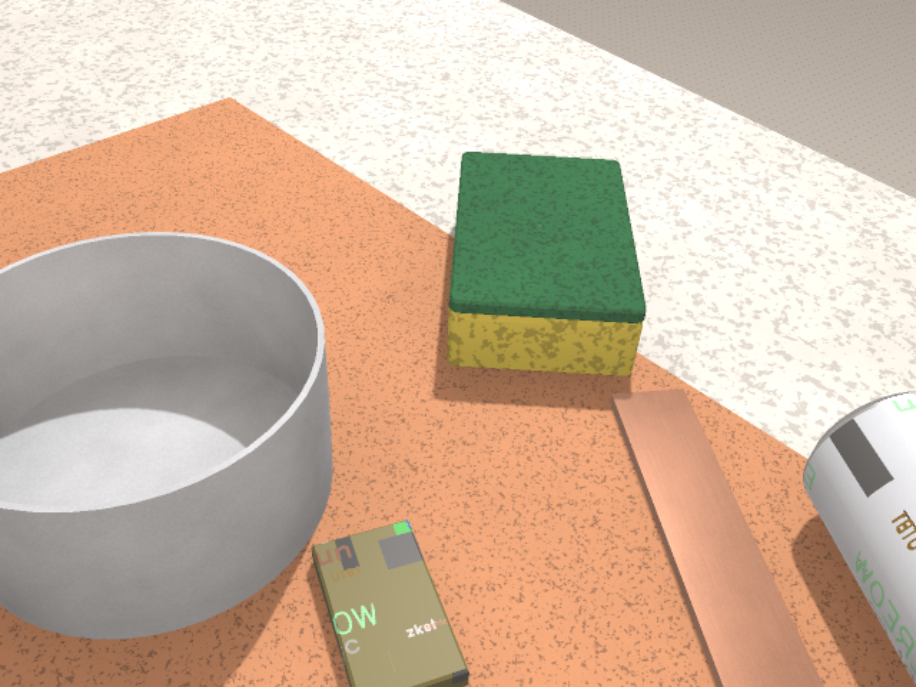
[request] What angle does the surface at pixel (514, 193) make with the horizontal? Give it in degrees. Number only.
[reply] 0
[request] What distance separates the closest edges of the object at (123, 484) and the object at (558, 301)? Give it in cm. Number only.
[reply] 5.3
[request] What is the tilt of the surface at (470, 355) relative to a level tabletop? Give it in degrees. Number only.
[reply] 90
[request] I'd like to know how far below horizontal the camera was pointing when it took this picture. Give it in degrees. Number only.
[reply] 41
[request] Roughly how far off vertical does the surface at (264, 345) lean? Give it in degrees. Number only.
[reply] 1
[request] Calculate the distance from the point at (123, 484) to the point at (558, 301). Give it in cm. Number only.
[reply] 15.5
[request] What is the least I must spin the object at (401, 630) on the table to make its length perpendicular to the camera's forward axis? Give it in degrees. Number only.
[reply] 70
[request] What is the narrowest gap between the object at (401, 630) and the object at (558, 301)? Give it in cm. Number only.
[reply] 7.6
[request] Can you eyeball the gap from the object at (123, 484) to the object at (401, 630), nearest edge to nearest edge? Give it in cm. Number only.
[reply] 0.5
